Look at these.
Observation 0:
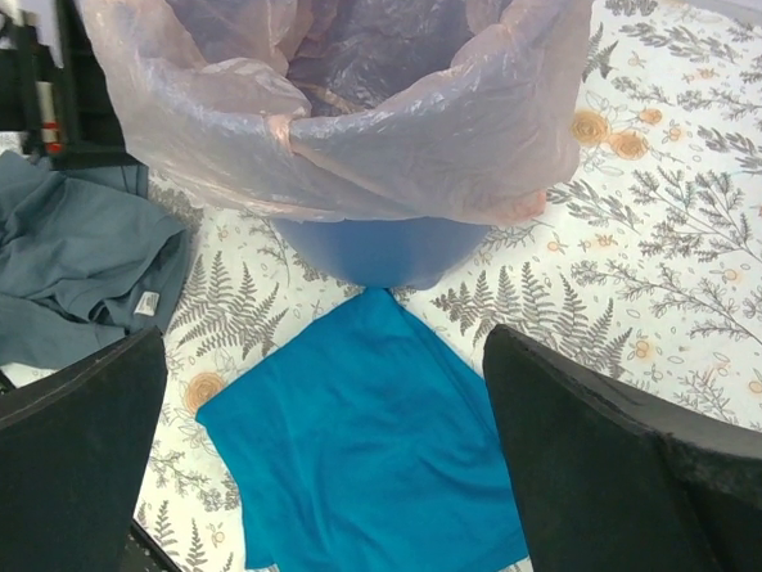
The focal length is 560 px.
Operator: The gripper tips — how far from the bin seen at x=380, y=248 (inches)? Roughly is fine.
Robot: The distance separating the bin seen at x=380, y=248 from the fingertips is 10 inches.
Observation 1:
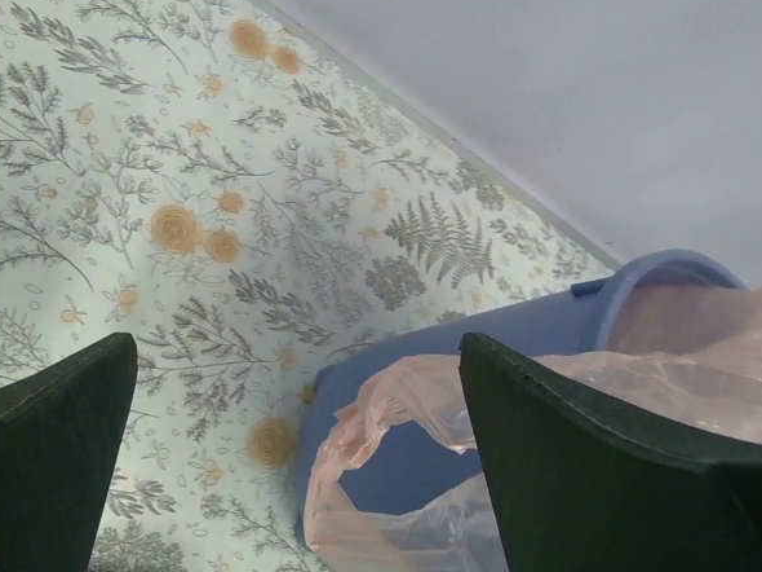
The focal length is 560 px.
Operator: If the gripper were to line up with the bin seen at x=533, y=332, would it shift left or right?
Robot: In this image, the bin seen at x=533, y=332 sits on the gripper's right.
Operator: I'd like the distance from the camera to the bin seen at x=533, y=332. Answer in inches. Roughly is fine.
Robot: The bin seen at x=533, y=332 lies at roughly 11 inches from the camera.
